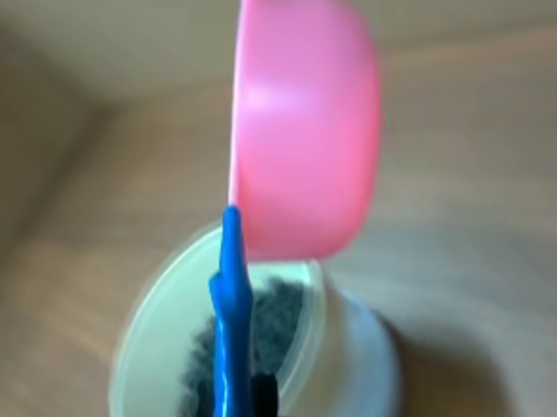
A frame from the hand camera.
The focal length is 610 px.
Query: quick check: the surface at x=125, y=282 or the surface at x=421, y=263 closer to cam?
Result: the surface at x=421, y=263
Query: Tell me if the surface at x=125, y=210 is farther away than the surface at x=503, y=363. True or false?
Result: true
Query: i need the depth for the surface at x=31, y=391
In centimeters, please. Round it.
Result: around 70cm
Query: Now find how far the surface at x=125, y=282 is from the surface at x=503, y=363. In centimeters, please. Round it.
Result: around 45cm
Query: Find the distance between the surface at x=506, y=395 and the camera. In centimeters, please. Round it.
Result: around 34cm
